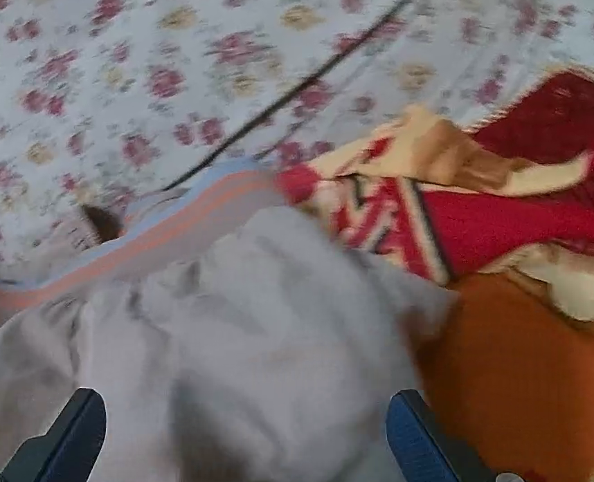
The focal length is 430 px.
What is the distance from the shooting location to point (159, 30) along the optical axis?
1.051 ft

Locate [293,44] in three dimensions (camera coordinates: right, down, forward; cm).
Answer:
(0.1, -15.4, 30.9)

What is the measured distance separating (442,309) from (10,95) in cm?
42.2

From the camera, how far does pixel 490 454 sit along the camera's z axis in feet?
0.44

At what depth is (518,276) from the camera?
19.3cm

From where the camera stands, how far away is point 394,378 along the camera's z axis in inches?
4.87

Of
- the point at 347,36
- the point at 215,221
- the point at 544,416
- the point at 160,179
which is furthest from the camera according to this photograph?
the point at 160,179

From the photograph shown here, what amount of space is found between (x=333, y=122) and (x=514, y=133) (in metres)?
0.14

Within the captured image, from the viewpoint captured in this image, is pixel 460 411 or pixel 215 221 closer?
pixel 460 411

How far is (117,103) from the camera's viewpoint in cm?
33.1

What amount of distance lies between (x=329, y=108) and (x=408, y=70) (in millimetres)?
71

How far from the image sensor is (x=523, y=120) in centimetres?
27.1

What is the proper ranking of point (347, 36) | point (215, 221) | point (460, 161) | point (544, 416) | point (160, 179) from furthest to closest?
point (160, 179) → point (347, 36) → point (460, 161) → point (215, 221) → point (544, 416)

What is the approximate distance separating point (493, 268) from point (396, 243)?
58 millimetres

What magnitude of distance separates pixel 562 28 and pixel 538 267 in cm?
22.1

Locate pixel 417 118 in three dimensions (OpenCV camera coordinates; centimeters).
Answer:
(9.1, -9.1, 30.1)

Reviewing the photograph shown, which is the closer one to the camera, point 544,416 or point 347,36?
point 544,416

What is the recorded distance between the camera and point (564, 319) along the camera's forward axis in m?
0.17

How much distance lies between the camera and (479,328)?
0.18 m

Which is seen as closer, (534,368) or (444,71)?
(534,368)

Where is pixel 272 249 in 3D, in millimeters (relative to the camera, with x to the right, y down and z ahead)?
(-10, 4, 180)

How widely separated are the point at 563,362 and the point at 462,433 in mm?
56

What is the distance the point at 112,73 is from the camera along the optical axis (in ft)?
1.08
